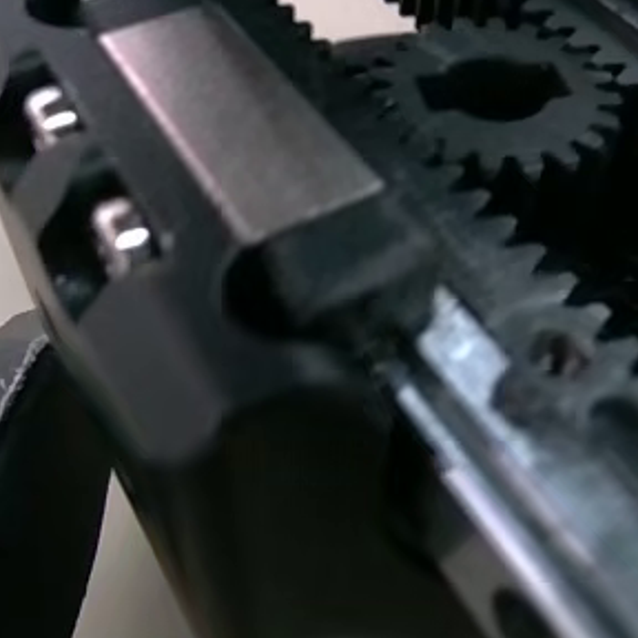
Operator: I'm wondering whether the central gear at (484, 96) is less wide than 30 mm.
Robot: Yes
